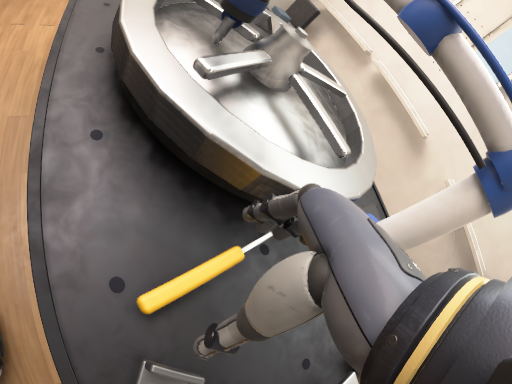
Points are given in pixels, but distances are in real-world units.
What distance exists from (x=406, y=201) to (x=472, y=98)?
6.763ft

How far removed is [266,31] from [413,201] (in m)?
2.044

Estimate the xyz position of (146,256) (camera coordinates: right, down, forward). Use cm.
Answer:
(-17.8, 10.5, 38.0)

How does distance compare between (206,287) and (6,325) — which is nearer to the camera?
(206,287)

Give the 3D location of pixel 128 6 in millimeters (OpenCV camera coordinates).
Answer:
(-287, -417, 418)

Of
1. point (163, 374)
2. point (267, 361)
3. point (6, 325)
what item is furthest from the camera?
point (6, 325)

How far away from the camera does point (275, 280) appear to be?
0.327ft

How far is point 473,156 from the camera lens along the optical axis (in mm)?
439

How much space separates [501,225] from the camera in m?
1.484

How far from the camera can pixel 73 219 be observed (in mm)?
328

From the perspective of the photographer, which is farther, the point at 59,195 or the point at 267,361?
the point at 267,361

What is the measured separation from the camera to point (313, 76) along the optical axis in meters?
0.814

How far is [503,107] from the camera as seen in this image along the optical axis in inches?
14.42

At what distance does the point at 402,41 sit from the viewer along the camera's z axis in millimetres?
2022

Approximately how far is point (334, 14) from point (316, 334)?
3.065 m

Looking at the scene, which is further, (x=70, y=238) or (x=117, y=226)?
(x=117, y=226)

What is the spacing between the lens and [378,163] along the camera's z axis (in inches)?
95.08

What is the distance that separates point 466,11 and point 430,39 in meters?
2.226

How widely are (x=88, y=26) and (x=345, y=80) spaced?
2702 mm

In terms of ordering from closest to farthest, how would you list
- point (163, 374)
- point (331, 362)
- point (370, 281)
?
1. point (370, 281)
2. point (163, 374)
3. point (331, 362)

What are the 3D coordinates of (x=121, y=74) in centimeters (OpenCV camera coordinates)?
(-26.2, -22.9, 41.4)

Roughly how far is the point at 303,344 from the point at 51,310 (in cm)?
47.9

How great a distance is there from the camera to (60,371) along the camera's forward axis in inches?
8.20
